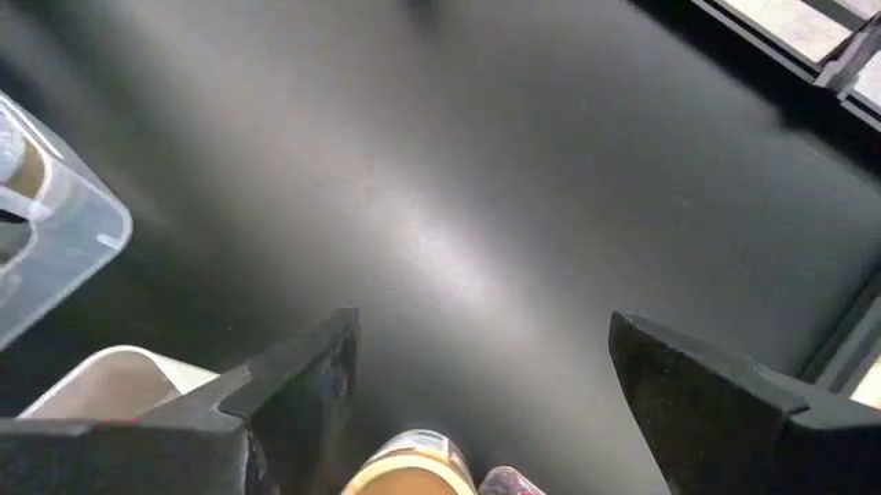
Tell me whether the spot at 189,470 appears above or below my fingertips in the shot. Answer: In the shot, the spot at 189,470 is below the fingertips.
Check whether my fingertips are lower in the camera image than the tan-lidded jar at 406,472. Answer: No.
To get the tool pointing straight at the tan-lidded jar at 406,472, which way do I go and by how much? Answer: Move the gripper 3 centimeters to the left and 8 centimeters down.
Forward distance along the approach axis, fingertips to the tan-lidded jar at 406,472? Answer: Estimated 3 centimeters.
